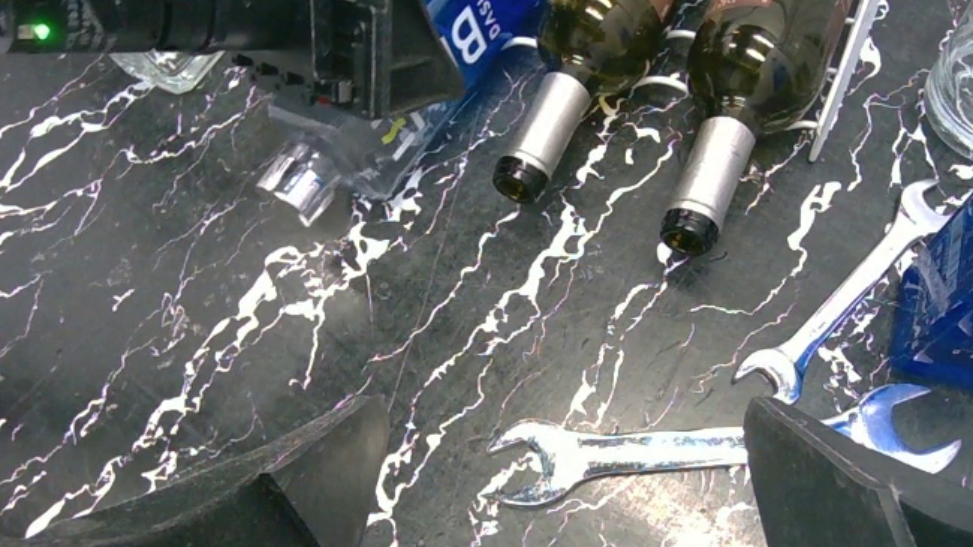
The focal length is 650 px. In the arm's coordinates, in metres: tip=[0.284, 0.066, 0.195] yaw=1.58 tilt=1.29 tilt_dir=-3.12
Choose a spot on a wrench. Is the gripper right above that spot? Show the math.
Wrench: at (780, 361)
Spot straight below the gripper: (591, 516)
Error right in the image ≈ 0.100 m
Error up in the image ≈ 0.073 m
Image right, in the arm's axes = (cos(yaw), sin(yaw)) = (cos(1.58), sin(1.58)) = (-0.009, 1.000)
Image up, in the arm's axes = (-sin(yaw), cos(yaw)) = (-1.000, -0.009)
Move = error right × image right + error up × image up = 0.100 × (-0.009, 1.000) + 0.073 × (-1.000, -0.009) = (-0.074, 0.099) m
Target = tip + move = (0.284, 0.066) + (-0.074, 0.099) = (0.210, 0.165) m
Distance to move = √((-0.074)² + 0.099²) = 0.124 m
Lined up (within 0.02 m)? 0.124 ≥ 0.02, so no
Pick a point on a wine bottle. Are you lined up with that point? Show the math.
Wine bottle: at (768, 36)
Spot straight below the gripper: (591, 516)
Error right in the image ≈ 0.098 m
Error up in the image ≈ 0.222 m
Image right, in the arm's axes = (cos(yaw), sin(yaw)) = (cos(1.58), sin(1.58)) = (-0.009, 1.000)
Image up, in the arm's axes = (-sin(yaw), cos(yaw)) = (-1.000, -0.009)
Move = error right × image right + error up × image up = 0.098 × (-0.009, 1.000) + 0.222 × (-1.000, -0.009) = (-0.223, 0.096) m
Target = tip + move = (0.284, 0.066) + (-0.223, 0.096) = (0.061, 0.162) m
Distance to move = √((-0.223)² + 0.096²) = 0.243 m
Lined up (within 0.02 m)? 0.243 ≥ 0.02, so no
